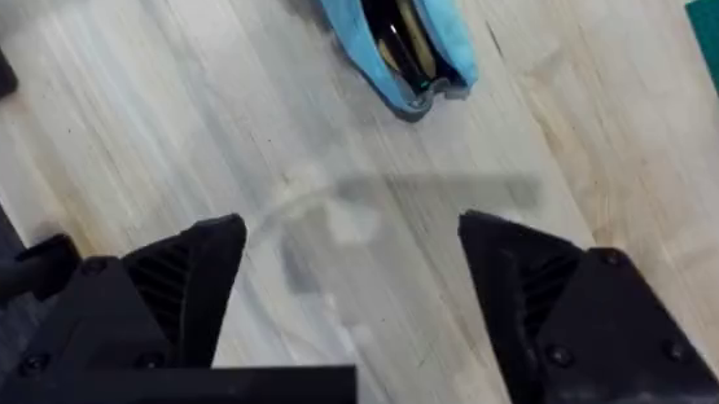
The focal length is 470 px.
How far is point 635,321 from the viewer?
109mm

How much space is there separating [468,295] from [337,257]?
11.9cm

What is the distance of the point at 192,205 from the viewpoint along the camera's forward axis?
413 mm

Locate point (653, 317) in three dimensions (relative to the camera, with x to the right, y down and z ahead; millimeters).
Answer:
(67, 26, 110)

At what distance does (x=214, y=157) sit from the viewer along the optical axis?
1.340 ft

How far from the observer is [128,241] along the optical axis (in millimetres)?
418

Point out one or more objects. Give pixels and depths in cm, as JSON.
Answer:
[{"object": "open pouch", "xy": [395, 25], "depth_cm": 35.5}]

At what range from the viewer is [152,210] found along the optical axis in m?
0.414

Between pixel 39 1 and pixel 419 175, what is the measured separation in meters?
0.358

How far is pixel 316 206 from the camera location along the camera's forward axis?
0.412 meters

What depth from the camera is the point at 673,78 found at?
394 mm

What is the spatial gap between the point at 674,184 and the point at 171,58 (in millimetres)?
439

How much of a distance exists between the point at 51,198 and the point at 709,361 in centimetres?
59.5

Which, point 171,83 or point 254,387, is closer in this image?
point 254,387

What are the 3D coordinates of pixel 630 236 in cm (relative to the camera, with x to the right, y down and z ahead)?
(23.0, 2.9, 40.9)

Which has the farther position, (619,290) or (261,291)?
(261,291)

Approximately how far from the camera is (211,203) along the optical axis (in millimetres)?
413
